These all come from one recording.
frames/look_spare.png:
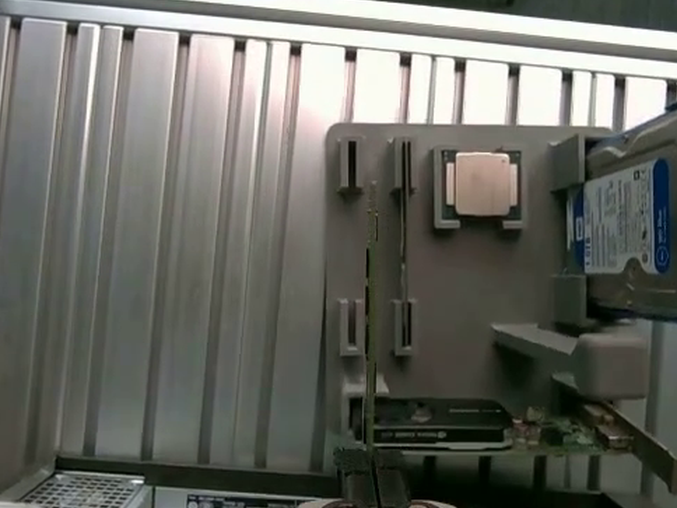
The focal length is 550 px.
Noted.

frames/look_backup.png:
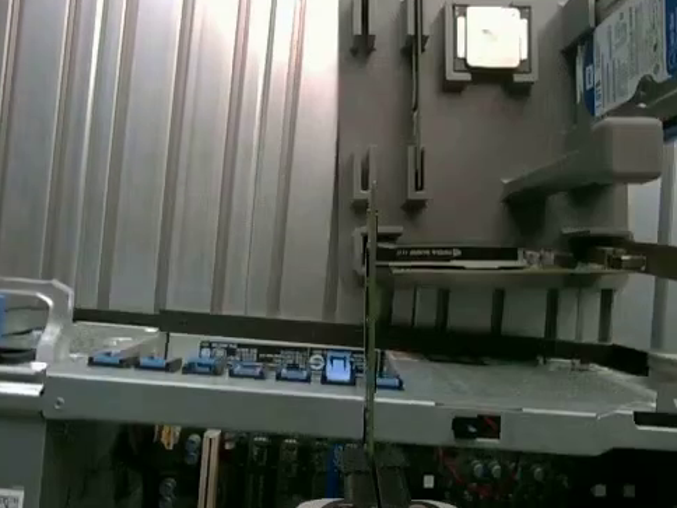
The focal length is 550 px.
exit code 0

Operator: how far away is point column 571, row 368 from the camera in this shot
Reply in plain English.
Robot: 13.9 in from the camera.
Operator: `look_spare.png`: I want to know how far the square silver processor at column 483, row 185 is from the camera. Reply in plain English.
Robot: Approximately 14.7 in.
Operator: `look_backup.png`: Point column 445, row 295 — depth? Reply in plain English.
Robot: I'd estimate 15.5 in.
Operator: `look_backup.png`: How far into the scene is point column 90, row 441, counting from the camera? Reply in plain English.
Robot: 10.5 in or so.
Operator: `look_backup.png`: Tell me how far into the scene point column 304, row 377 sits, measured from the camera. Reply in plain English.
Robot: Around 9.7 in.
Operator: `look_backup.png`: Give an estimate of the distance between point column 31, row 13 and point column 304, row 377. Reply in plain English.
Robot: Around 13.2 in, point to point.
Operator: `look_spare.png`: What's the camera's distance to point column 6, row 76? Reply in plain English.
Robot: Close to 15.3 in.
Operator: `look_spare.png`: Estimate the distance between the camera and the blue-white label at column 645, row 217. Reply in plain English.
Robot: It's about 11.4 in away.
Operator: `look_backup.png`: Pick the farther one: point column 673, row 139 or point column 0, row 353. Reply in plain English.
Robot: That's point column 673, row 139.
